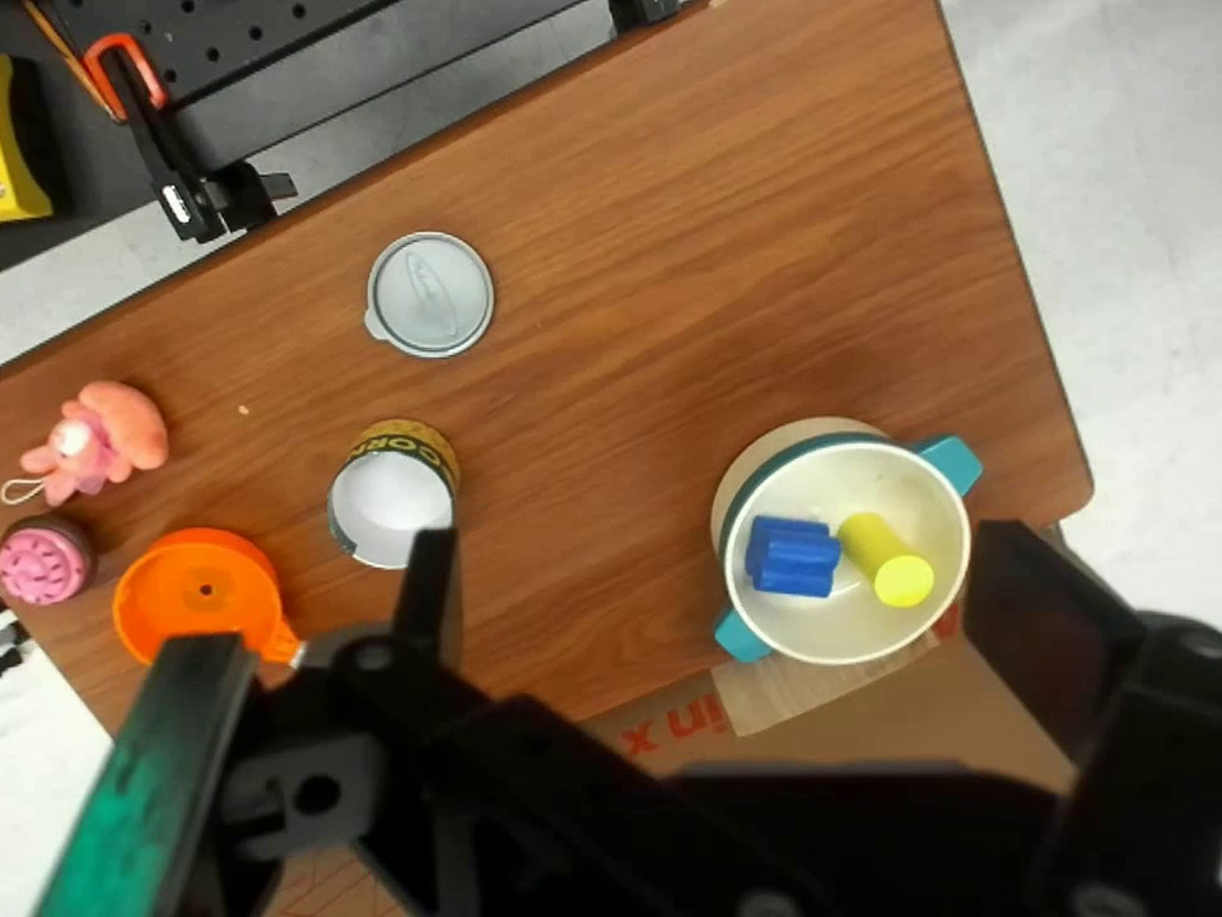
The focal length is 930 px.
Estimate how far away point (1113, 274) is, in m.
1.144
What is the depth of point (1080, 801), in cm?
8.0
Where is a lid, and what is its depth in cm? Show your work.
Pixel: (429, 313)
Edge pixels: (367, 294), (493, 294)
Size in the image = 493 - 367 = 126 px
True size ~ 6.5 cm
Distance = focal length * true size / size in the image = 930 * 6.5 / 126 = 48.0 cm
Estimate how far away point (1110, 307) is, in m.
1.157
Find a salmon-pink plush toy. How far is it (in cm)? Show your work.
Pixel: (107, 441)
Edge pixels: (61, 406), (96, 492)
Size in the image = sqrt((96 - 61)**2 + (492 - 406)**2) = 93 px
True size ~ 4.7 cm
Distance = focal length * true size / size in the image = 930 * 4.7 / 93 = 47.0 cm
